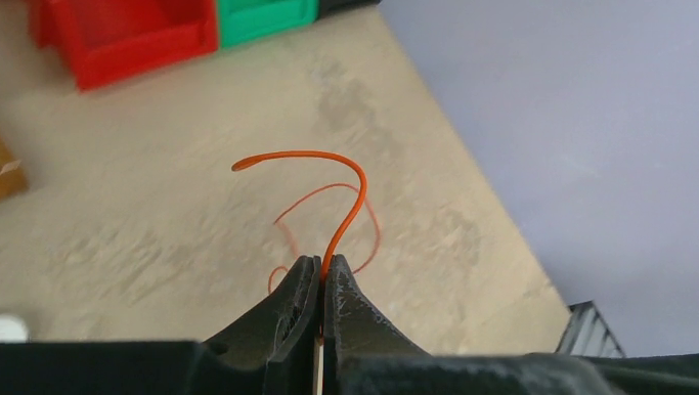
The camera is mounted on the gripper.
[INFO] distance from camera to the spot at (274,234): 39 centimeters
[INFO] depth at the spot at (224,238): 36 centimeters
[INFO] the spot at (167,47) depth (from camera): 34 centimeters
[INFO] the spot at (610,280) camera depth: 59 centimeters
